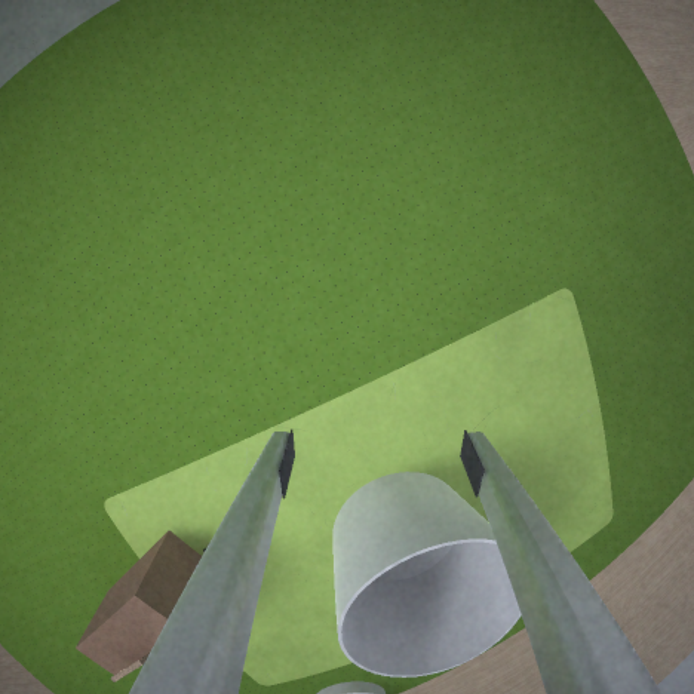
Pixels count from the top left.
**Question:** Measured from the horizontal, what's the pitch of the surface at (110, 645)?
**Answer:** 0°

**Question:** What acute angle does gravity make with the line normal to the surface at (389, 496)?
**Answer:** 86°

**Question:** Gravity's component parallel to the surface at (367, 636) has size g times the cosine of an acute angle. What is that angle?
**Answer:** 3°

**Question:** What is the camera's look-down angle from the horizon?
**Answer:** 81°

